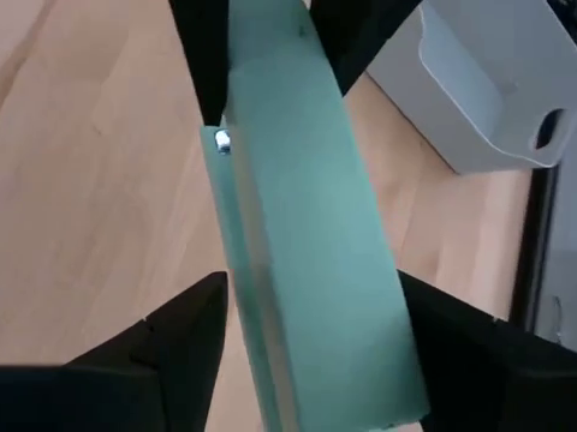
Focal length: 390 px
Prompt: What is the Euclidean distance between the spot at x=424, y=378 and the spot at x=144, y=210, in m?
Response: The distance is about 0.219 m.

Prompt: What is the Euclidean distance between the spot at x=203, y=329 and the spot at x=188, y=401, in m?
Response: The distance is about 0.014 m.

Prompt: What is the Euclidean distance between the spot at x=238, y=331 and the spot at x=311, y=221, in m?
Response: The distance is about 0.221 m.

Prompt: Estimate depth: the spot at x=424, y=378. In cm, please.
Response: Depth: 8.0 cm.

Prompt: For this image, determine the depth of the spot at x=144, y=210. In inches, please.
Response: Depth: 10.1 in.

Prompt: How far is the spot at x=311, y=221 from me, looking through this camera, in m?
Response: 0.080 m or so.

